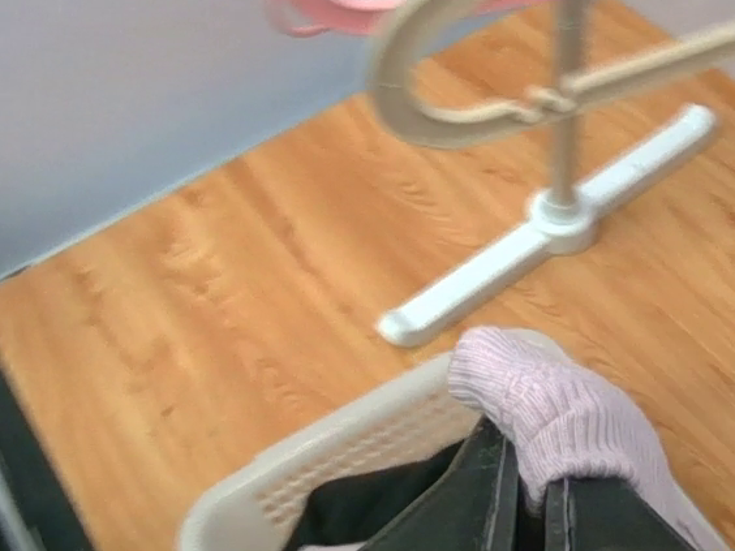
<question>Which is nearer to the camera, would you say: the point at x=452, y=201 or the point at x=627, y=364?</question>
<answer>the point at x=627, y=364</answer>
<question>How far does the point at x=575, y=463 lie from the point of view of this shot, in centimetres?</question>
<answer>10.2 cm</answer>
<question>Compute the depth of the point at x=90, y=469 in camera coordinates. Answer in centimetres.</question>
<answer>68.0 cm</answer>
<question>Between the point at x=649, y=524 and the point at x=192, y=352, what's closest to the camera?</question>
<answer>the point at x=649, y=524</answer>
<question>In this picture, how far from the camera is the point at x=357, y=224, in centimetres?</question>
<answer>78.1 cm</answer>
